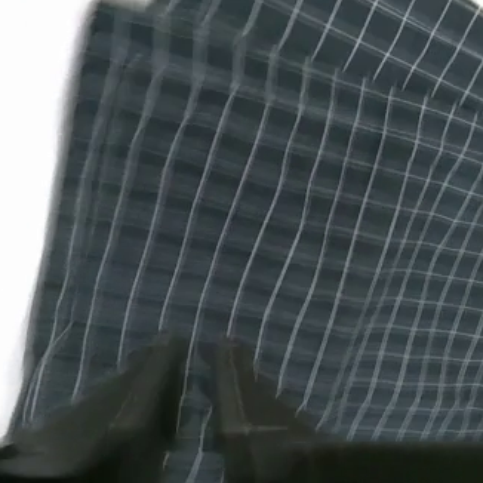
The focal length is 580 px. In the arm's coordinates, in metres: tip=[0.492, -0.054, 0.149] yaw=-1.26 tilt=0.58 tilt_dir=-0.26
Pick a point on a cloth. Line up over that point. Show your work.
Cloth: at (326, 168)
Spot straight below the gripper: (112, 215)
Offset right in the image ≈ 0.100 m
Offset up in the image ≈ 0.016 m
Image right, in the arm's axes = (cos(yaw), sin(yaw)) = (cos(-1.26), sin(-1.26)) = (0.306, -0.952)
Image up, in the arm's axes = (-sin(yaw), cos(yaw)) = (0.952, 0.306)
Move = offset right × image right + offset up × image up = 0.100 × (0.306, -0.952) + 0.016 × (0.952, 0.306) = (0.046, -0.090) m
New position = tip + move = (0.492, -0.054) + (0.046, -0.090) = (0.538, -0.144) m
Length of the move = √(0.046² + (-0.090)²) = 0.101 m
Lined up to begin with (within 0.02 m)? 0.101 ≥ 0.02, so no
